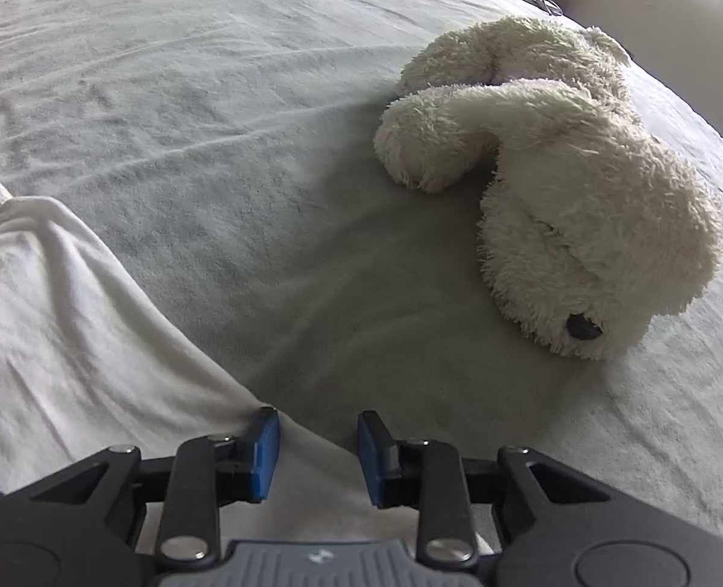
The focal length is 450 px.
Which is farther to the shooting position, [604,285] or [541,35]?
[541,35]

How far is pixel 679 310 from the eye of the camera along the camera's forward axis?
18.3 centimetres

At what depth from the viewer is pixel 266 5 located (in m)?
0.422

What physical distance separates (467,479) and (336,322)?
0.363ft

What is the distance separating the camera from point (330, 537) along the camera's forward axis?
0.137 meters

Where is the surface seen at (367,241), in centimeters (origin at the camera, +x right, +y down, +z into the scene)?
(0.3, -2.6, 22.3)

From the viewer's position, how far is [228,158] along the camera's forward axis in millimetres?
234

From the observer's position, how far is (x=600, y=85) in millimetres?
229

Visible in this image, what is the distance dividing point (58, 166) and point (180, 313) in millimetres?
127

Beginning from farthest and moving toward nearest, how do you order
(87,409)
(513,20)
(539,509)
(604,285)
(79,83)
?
(513,20) → (79,83) → (604,285) → (87,409) → (539,509)

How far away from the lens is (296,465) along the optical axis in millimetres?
149

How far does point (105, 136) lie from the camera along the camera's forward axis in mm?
227

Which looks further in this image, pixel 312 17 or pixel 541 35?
pixel 312 17

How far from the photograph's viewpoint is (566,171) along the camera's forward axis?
0.175m

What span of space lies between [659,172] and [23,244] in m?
0.290

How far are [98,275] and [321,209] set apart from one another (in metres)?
0.114

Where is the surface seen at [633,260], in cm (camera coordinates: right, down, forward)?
(12.1, -1.5, 17.3)

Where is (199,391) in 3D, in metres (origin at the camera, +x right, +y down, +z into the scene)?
(-0.059, 0.036, 0.155)

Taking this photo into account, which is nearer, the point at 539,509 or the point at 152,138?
the point at 539,509

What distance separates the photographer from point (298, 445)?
154 millimetres

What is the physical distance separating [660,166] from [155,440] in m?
0.231

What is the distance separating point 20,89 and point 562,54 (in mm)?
392

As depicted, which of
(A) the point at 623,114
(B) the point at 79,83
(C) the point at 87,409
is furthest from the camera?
(B) the point at 79,83
